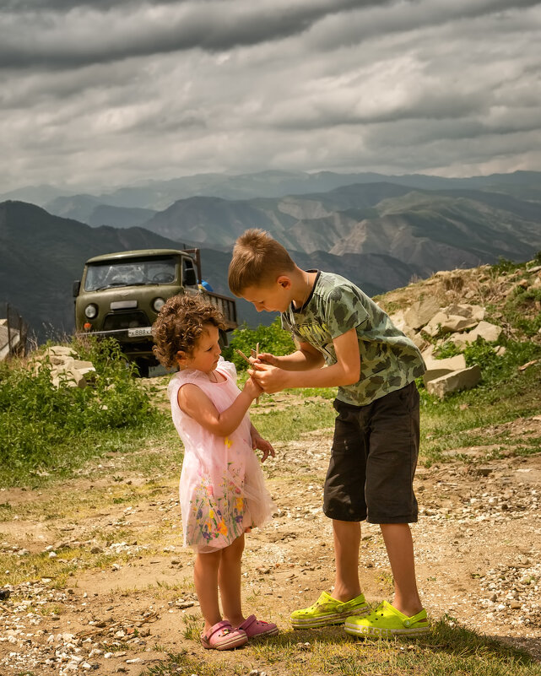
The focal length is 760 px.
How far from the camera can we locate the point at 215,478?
10.2 ft

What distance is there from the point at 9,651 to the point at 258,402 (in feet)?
27.2

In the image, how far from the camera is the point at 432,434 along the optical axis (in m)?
8.17

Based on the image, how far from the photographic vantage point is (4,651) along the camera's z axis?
3213 millimetres

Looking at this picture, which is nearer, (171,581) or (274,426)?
(171,581)

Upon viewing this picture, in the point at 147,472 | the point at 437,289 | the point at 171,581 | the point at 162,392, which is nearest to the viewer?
the point at 171,581

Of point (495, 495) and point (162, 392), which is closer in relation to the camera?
point (495, 495)

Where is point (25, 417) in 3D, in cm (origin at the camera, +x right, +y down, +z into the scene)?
(-314, 102, 970)

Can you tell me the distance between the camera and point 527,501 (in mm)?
5262

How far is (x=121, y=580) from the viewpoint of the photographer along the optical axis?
435cm

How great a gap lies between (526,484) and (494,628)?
237 centimetres

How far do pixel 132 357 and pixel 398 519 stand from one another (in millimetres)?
11942

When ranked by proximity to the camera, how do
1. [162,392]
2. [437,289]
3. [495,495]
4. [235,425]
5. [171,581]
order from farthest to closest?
1. [437,289]
2. [162,392]
3. [495,495]
4. [171,581]
5. [235,425]

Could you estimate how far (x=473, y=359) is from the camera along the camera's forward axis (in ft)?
34.7

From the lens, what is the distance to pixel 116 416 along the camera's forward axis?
32.8 ft

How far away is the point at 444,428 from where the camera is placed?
8352 millimetres

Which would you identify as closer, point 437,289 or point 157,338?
point 157,338

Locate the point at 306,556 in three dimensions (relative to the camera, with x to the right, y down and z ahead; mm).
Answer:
(218, 1312, 4539)

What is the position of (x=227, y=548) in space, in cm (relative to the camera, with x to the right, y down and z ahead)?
(-18, 89, 318)

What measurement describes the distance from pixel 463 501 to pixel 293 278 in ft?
9.95

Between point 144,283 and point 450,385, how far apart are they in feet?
22.5

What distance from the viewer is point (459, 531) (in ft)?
15.7

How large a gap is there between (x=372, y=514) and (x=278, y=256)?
1.11 metres
